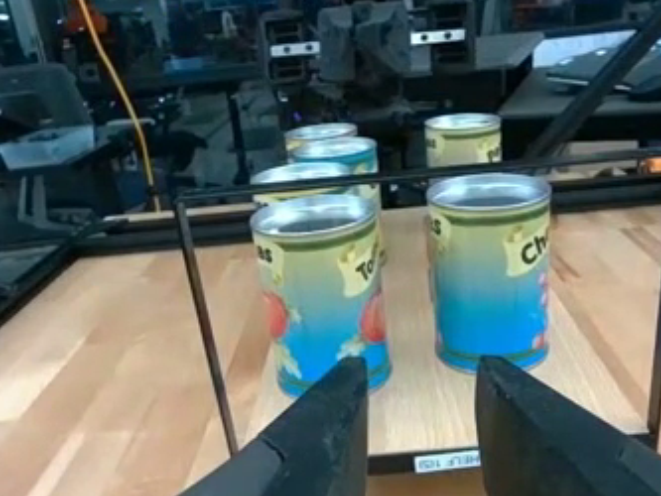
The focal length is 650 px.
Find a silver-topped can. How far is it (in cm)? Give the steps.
Pixel: (461, 133)
Edge pixels: (428, 141), (499, 136)
Span in the image = √((499 - 428)² + (141 - 136)²) = 71 px
Physical span ≈ 6.3 cm
Depth = focal length × physical span / span in the image = 650 × 6.3 / 71 = 57.7 cm
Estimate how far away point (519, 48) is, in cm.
118.7
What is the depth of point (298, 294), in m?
0.332
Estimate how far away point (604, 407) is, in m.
0.322
